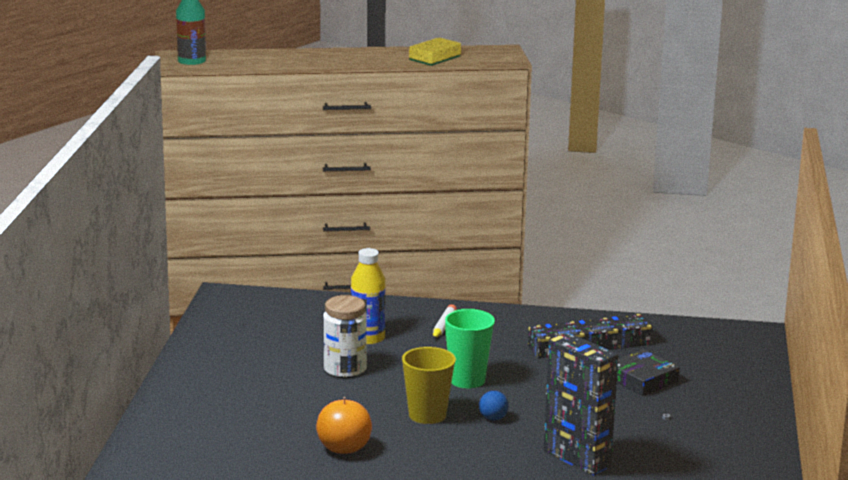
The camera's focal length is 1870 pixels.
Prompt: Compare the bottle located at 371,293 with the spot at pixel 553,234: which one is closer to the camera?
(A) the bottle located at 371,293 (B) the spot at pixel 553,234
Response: A

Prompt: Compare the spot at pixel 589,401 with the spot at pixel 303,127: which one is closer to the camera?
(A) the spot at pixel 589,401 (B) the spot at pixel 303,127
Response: A

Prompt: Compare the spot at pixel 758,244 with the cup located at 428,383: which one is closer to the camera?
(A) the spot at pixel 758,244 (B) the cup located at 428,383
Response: B

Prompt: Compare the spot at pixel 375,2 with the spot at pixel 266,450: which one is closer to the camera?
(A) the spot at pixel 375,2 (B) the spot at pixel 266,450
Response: B

